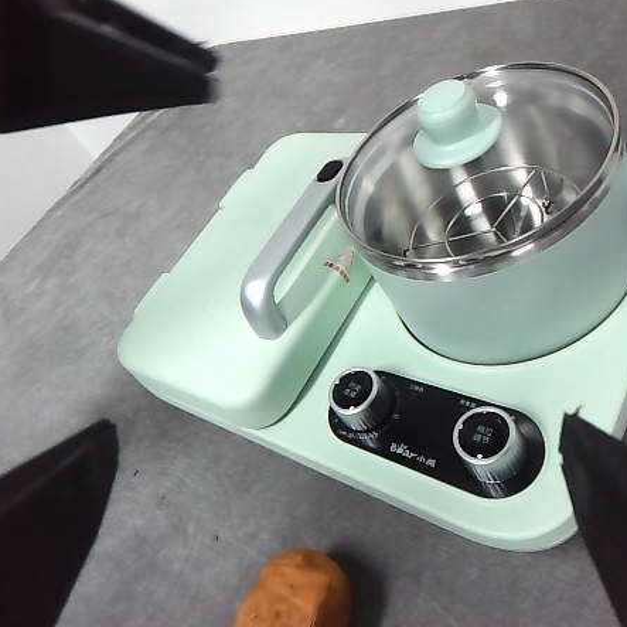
What is the remaining forward travel for the fingers to reach the potato?
0.156 metres
pointing at the potato: required horizontal and vertical move
left 0.024 metres / down 0.205 metres
closer to the fingers: the steamer or the lid
the steamer
